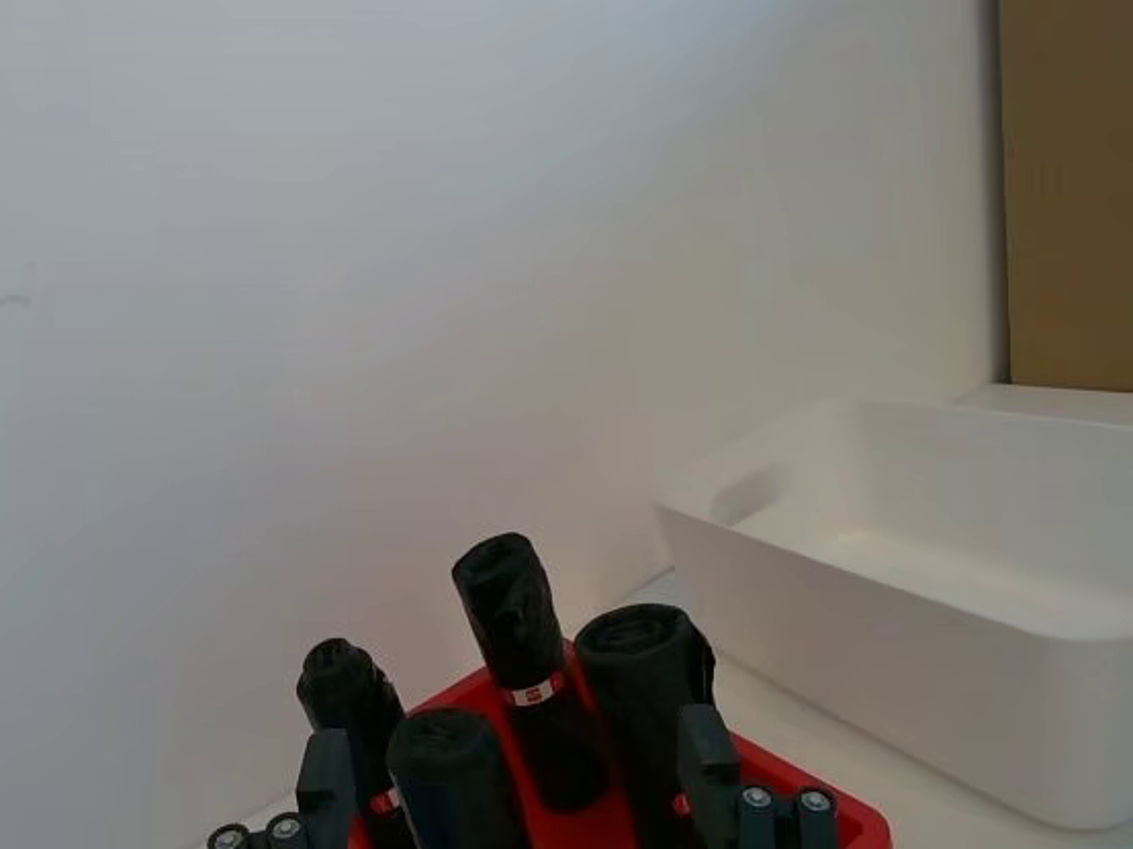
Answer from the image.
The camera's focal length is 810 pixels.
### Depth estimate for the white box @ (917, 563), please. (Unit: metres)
0.566 metres

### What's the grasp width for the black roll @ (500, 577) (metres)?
0.036 metres

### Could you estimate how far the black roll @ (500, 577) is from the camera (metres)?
0.387 metres

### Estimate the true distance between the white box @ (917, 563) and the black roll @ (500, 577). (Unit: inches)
13.7 inches

